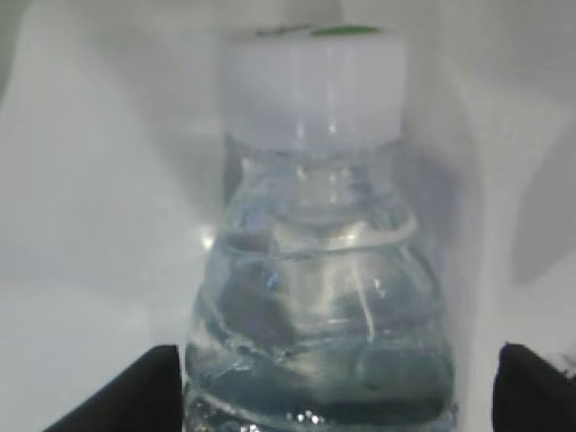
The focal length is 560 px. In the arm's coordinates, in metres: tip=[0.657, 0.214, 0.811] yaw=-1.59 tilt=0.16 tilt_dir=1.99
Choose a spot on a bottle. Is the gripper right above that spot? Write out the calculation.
Bottle: pixel (318, 396)
Spot straight below the gripper: (343, 358)
Error right in the picture ~ -0.005 m
Error up in the picture ~ -0.007 m
Picture right, in the arm's axes = (cos(yaw), sin(yaw)) = (cos(-1.59), sin(-1.59)) = (-0.019, -1.000)
Picture up, in the arm's axes = (-sin(yaw), cos(yaw)) = (1.000, -0.019)
Move = error right * picture right + error up * picture up = -0.005 * (-0.019, -1.000) + (-0.007) * (1.000, -0.019) = (-0.007, 0.005) m
Target = tip + move = (0.657, 0.214) + (-0.007, 0.005) = (0.650, 0.219) m
Length of the move = sqrt((-0.007)**2 + 0.005**2) = 0.009 m
Lined up (within 0.02 m)? 0.009 < 0.02, so yes
